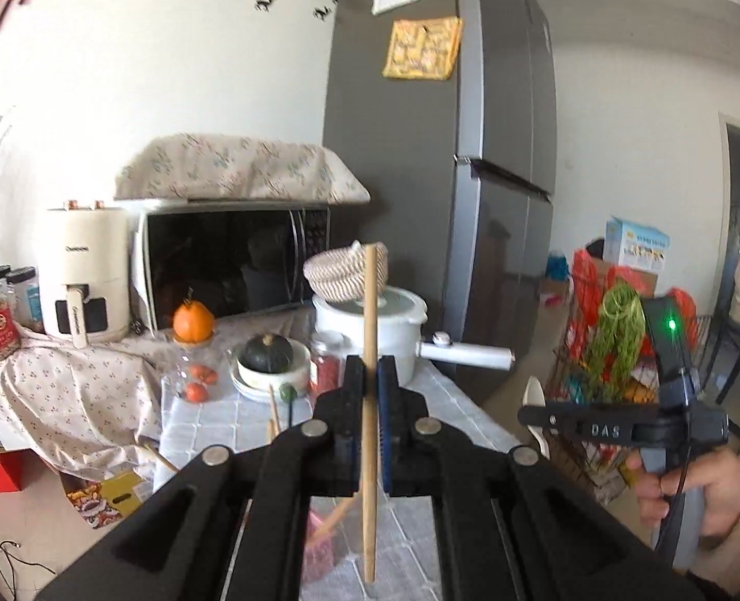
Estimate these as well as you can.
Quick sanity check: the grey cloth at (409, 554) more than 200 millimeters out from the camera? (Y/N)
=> Y
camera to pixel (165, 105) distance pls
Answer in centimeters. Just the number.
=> 64.3
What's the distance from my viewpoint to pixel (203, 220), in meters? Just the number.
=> 0.557
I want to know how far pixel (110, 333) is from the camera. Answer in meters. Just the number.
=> 0.510
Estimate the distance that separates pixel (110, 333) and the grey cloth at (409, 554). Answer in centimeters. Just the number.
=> 68.2
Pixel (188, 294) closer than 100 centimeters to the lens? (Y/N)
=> Y
